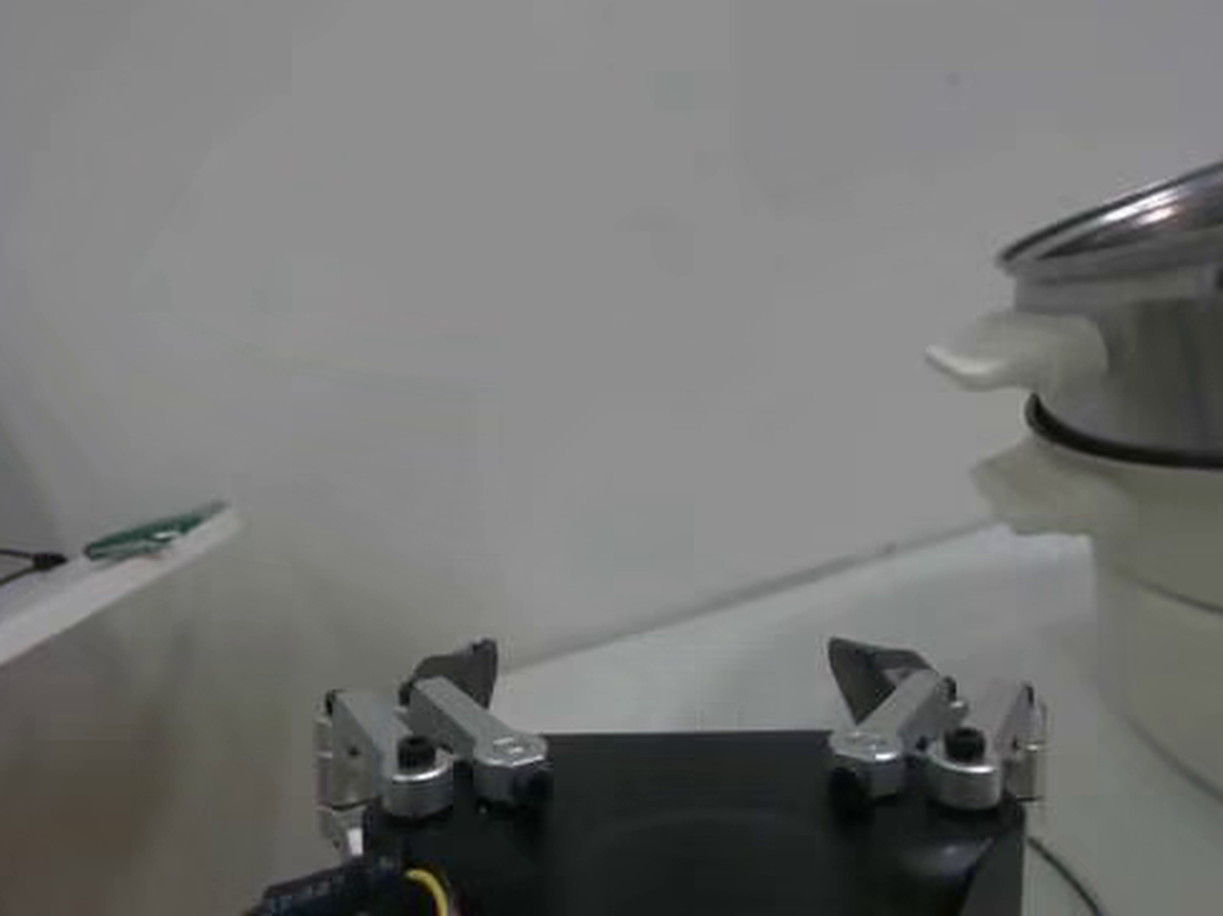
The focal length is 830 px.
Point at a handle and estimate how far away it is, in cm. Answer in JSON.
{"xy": [1030, 351], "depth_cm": 29.1}
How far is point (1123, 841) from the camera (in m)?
0.312
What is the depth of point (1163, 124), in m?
0.568
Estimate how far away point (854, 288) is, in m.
0.612
